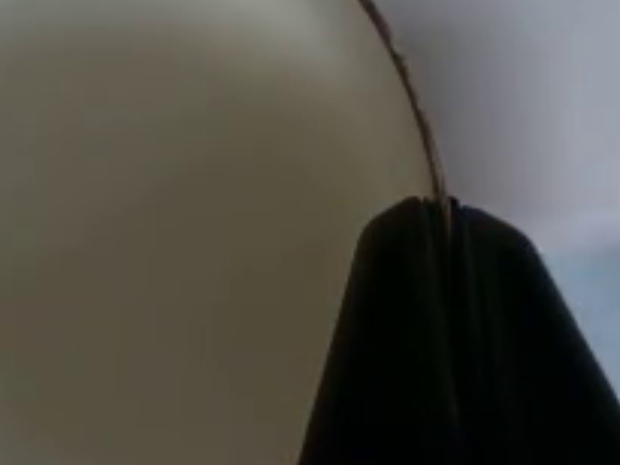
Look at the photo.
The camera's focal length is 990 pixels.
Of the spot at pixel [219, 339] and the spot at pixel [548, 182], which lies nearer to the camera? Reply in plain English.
Should be the spot at pixel [219, 339].
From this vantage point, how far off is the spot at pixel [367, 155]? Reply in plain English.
14.7 centimeters or so.
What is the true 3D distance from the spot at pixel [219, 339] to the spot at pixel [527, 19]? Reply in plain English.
It comes to 8.5 centimeters.
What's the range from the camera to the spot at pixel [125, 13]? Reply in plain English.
15.9 centimeters or so.
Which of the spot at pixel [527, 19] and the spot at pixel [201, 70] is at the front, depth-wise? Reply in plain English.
That would be the spot at pixel [201, 70].
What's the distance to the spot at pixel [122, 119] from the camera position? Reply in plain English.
I'd say 16.1 centimeters.
